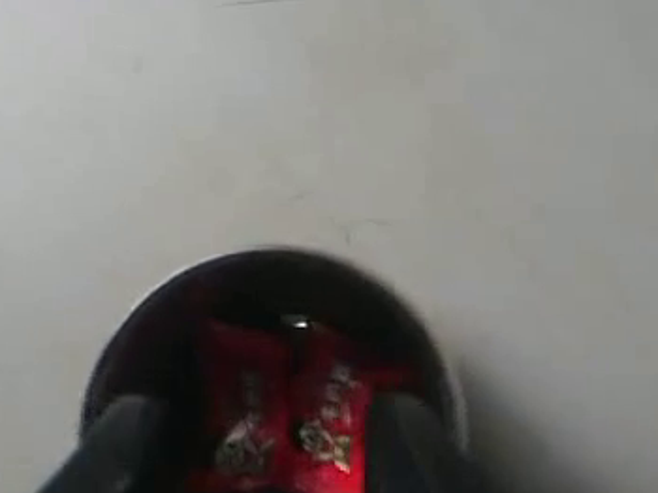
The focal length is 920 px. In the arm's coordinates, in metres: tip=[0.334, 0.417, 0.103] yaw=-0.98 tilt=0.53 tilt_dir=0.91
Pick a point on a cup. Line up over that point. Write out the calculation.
Cup: at (414, 341)
Spot straight below the gripper: (330, 416)
Error right in the image ≈ 0.018 m
Error up in the image ≈ 0.017 m
Image right, in the arm's axes = (cos(yaw), sin(yaw)) = (cos(-0.98), sin(-0.98)) = (0.557, -0.830)
Image up, in the arm's axes = (-sin(yaw), cos(yaw)) = (0.830, 0.557)
Move = error right × image right + error up × image up = 0.018 × (0.557, -0.830) + 0.017 × (0.830, 0.557) = (0.024, -0.005) m
Goal = tip + move = (0.334, 0.417) + (0.024, -0.005) = (0.358, 0.412) m
Distance to move = √(0.024² + (-0.005)²) = 0.025 m
Lined up before the move (within 0.02 m)? 0.025 ≥ 0.02, so no
